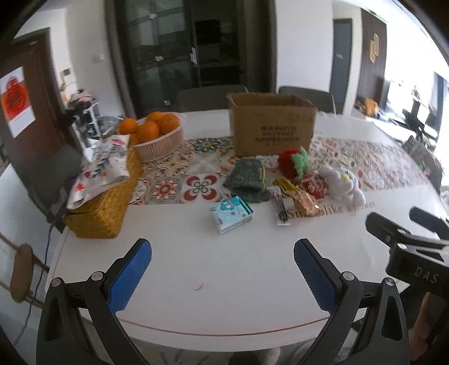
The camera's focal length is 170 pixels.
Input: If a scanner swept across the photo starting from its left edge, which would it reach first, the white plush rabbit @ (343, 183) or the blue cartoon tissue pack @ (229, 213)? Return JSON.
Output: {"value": "the blue cartoon tissue pack"}
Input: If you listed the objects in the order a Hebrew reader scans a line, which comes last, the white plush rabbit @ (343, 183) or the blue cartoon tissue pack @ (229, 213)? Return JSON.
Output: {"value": "the blue cartoon tissue pack"}
